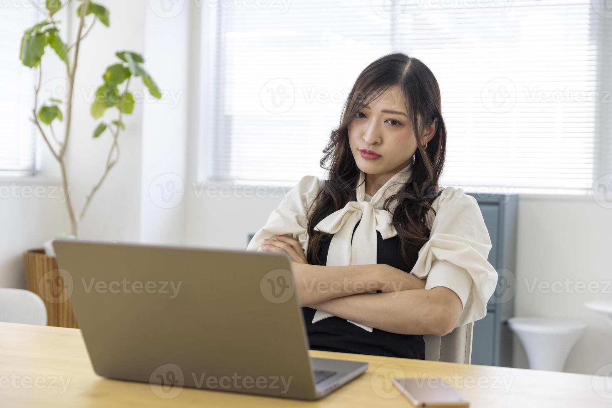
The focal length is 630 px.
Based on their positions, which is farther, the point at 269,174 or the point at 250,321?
the point at 269,174

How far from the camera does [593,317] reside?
11.8 feet

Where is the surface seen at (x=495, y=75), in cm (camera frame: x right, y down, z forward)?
(115, -78, 382)

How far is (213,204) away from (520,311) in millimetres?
2104

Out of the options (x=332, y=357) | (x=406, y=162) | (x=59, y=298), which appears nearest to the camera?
(x=332, y=357)

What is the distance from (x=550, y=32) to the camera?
3.72 meters

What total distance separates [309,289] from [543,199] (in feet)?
8.38

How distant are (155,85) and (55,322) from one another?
147 cm

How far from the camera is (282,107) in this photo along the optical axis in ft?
14.0

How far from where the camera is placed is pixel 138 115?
3951mm

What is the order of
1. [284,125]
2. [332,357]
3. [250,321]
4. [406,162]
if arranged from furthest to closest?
[284,125] > [406,162] > [332,357] > [250,321]

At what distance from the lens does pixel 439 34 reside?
3.92 m

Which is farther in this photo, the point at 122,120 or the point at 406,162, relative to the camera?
the point at 122,120

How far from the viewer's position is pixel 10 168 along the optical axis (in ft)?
12.4

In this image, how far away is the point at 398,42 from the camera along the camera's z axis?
401cm

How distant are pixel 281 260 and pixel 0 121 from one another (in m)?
3.46

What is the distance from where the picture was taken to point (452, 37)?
3.89 metres

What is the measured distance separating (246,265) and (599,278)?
3.27 metres

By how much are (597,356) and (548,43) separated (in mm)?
1827

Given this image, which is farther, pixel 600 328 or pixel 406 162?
pixel 600 328

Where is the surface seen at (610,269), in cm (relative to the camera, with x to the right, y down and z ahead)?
(171, 37, 355)

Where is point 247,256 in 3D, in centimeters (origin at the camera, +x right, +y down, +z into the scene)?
(-8, 7, 82)

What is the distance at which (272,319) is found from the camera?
85cm
